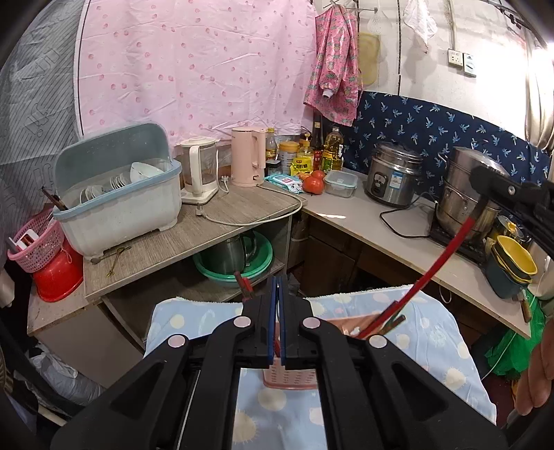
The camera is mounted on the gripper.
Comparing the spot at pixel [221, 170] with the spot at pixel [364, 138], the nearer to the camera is the spot at pixel [221, 170].
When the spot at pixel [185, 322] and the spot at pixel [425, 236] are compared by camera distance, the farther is the spot at pixel [425, 236].
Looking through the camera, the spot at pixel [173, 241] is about 549 millimetres away.
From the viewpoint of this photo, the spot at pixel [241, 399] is 273 millimetres away.
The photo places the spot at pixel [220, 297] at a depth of 812 millimetres.
